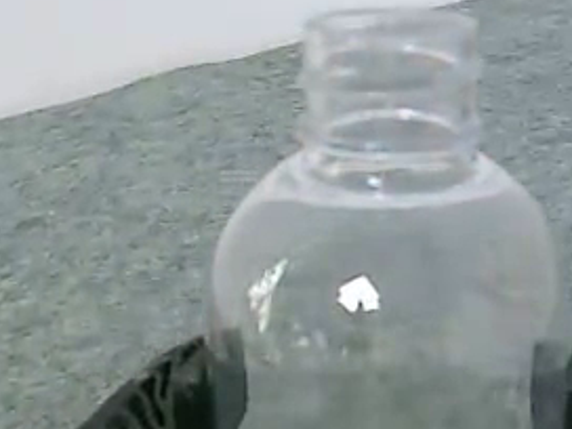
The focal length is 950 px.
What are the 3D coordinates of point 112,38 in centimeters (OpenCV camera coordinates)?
(-8.4, -8.6, 47.6)

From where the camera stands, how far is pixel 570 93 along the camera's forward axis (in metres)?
0.407

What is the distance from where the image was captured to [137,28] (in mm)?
475

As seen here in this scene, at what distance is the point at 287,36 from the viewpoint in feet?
1.620

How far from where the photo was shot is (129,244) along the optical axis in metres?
0.386

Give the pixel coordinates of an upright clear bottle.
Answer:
[383,339]

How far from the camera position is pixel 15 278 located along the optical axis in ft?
1.261

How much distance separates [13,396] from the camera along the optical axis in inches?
13.07

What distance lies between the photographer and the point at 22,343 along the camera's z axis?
353mm

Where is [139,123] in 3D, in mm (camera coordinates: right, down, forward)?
(-68, -43, 455)

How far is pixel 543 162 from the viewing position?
1.220 ft
